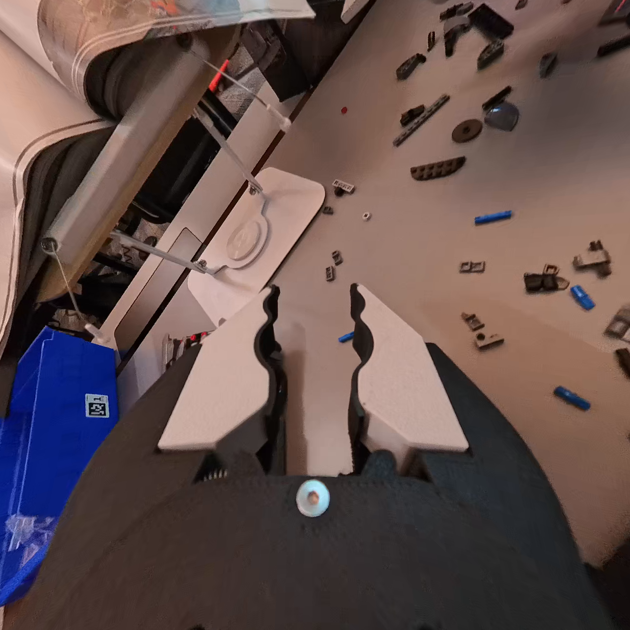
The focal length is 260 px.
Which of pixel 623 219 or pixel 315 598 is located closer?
pixel 315 598

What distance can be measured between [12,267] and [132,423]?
24.0cm

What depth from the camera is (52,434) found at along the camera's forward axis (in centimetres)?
32.2

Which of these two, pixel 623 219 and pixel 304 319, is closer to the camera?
pixel 623 219

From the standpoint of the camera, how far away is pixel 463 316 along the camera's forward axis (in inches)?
7.74

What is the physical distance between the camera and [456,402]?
7.2 cm

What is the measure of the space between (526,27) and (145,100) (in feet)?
1.14

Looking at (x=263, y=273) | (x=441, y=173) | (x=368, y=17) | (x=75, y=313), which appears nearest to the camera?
(x=441, y=173)

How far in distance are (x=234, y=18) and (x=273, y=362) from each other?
0.27m

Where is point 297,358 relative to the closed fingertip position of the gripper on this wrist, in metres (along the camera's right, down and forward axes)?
(-0.018, 0.060, 0.117)

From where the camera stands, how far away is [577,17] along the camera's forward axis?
226 millimetres

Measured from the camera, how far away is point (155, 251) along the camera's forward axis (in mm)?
301

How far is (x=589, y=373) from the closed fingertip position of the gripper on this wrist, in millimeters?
168

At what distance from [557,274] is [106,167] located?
335 millimetres

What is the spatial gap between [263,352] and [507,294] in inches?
7.17

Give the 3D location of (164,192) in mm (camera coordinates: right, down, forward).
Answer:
(-628, -511, 1105)

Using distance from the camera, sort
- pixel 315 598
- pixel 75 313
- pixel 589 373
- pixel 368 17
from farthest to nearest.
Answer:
pixel 75 313 → pixel 368 17 → pixel 589 373 → pixel 315 598

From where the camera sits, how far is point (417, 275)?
23.0 cm

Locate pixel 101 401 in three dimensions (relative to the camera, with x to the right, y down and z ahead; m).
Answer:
(-0.326, 0.132, 0.404)

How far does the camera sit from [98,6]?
16.2cm

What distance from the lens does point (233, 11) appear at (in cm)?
19.5

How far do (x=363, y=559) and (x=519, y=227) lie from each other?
0.24 m

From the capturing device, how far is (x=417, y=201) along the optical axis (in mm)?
252

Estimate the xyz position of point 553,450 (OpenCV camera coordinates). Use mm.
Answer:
(137, 78, 152)

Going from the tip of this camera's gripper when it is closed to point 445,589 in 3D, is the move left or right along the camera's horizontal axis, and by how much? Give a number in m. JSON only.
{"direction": "right", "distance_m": 0.019}

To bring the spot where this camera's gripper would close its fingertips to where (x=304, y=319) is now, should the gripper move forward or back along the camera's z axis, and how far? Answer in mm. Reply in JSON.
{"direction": "forward", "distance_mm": 128}

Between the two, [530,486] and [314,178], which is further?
[314,178]
